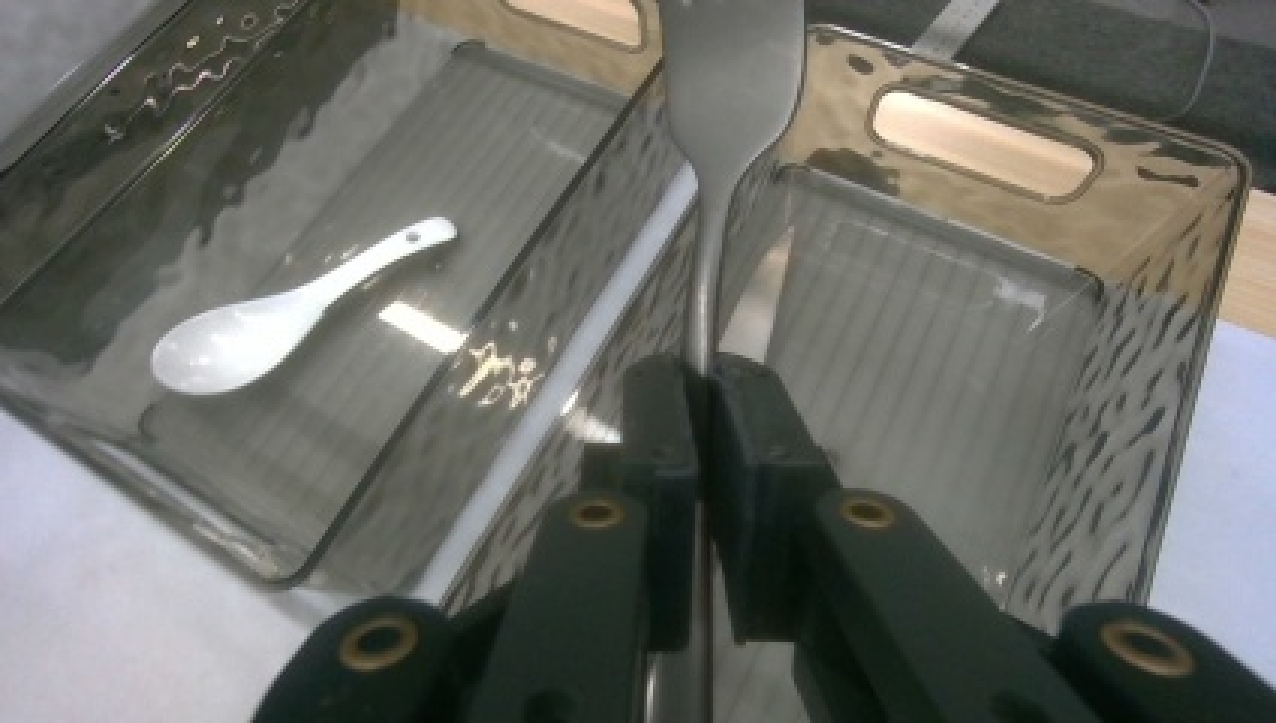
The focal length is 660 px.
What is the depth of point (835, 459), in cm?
25.3
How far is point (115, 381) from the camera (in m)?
0.291
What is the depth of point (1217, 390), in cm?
25.7
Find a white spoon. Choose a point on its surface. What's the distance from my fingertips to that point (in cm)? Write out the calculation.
Where the fingertips would meet: at (688, 400), depth ≈ 11.2 cm
White spoon: at (227, 344), depth ≈ 27.2 cm
Ahead = object depth - fingertip depth = 27.2 - 11.2 = 16.0 cm
Right of the fingertips ≈ -18.0 cm
Down from the fingertips ≈ -1.4 cm
Distance = √(ahead² + right² + down²) = √(16.0² + (-18.0)² + (-1.4)²) = 24.1 cm
